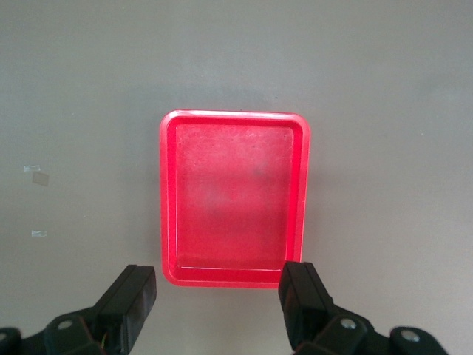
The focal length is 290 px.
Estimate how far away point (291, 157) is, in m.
0.535
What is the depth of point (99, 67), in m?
0.508
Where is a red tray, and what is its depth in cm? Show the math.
Location: (233, 166)
Edge pixels: (230, 286), (235, 111)
Apparent size = √((235 - 230)² + (286 - 111)²) = 175 px
Real size ≈ 32.8 cm
Distance from the camera = focal length · real size / apparent size = 290 · 32.8 / 175 = 54.4 cm
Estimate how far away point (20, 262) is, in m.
0.574
